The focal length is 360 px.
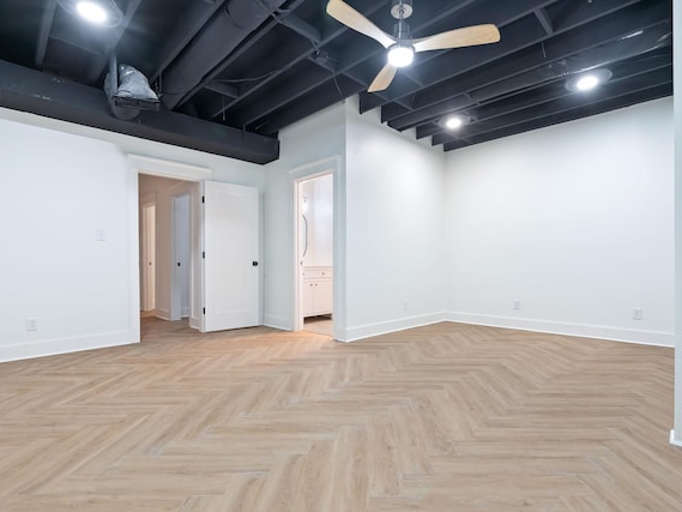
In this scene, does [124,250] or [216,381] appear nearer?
[216,381]

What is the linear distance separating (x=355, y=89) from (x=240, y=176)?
224 cm

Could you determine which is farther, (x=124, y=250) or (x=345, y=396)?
(x=124, y=250)

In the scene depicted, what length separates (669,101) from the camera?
3715 millimetres

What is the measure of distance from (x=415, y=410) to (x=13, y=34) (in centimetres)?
430

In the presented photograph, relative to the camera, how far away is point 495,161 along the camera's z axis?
5.04 m

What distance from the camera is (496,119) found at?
14.7ft

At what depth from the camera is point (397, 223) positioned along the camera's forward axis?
15.7 feet

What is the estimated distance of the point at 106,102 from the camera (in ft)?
12.0

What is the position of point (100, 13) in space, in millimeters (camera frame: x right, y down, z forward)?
(-1553, -1566, 2377)

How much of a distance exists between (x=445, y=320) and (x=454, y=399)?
316cm

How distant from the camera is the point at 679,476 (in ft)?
4.85

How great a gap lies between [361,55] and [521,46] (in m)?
1.31

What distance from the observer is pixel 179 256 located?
19.7 feet

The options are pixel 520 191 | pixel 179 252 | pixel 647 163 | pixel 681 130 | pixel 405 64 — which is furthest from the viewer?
pixel 179 252

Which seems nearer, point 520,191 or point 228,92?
point 228,92

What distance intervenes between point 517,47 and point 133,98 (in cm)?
327

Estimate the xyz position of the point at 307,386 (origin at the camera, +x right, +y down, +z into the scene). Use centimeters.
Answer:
(-25, 98, 268)

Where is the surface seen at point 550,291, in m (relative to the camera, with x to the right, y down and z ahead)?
(2.73, 0.47, 4.51)

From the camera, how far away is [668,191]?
3.70 m

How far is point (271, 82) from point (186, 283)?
3680 mm

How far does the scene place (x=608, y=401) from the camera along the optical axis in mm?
2297

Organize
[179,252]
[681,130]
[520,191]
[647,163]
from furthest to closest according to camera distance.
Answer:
[179,252], [520,191], [647,163], [681,130]
